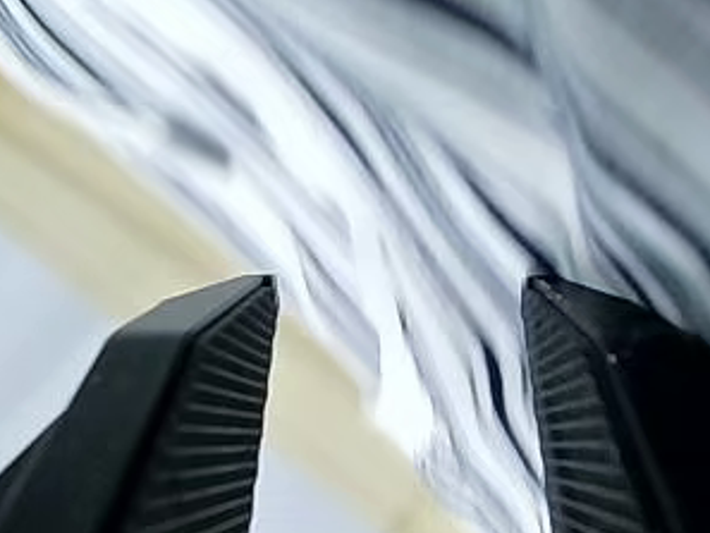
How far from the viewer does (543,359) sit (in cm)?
8.7

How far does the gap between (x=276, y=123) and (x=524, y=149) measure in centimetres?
5.0

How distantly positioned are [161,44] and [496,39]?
7.4 cm

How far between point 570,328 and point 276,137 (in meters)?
0.063

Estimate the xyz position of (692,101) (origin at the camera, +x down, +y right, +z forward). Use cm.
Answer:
(-1.4, 2.9, 5.9)

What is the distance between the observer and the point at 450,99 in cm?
8.2

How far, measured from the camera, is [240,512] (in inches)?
3.38

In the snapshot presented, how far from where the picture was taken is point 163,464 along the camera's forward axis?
6.4cm

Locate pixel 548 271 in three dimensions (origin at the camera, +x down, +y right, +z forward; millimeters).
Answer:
(1, 25, 93)

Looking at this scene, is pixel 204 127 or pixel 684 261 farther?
pixel 204 127

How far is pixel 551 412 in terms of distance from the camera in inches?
3.37

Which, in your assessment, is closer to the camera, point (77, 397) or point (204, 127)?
point (77, 397)

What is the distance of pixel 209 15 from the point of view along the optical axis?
0.107 m

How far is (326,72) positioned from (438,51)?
22mm

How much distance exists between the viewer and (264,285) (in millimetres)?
97

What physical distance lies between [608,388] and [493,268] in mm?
38

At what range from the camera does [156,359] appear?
0.234ft

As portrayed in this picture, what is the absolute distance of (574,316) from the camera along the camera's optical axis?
0.079 m

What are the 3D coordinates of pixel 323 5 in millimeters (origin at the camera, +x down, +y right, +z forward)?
(-30, -3, 84)
